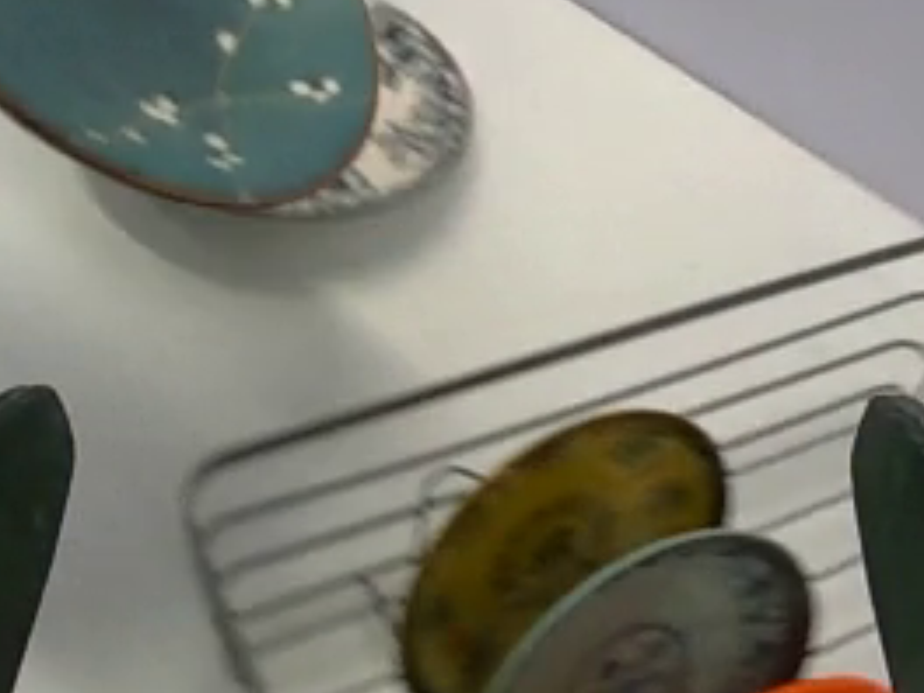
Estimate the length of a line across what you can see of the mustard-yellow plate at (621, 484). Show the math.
Physical span ≈ 14.1 cm
Opposite edges: (403, 659), (697, 428)
Span in the image = √((697 − 403)² + (659 − 428)²) = 374 px
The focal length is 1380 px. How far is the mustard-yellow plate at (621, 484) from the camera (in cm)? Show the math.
Distance from the camera = focal length × physical span ÷ span in the image = 1380 × 14.1 ÷ 374 = 52.0 cm
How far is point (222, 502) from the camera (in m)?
0.596
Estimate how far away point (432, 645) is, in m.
0.504
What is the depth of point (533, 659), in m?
0.462
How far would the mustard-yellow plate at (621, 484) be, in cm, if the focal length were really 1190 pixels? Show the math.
Distance from the camera = focal length × physical span ÷ span in the image = 1190 × 14.1 ÷ 374 = 44.9 cm
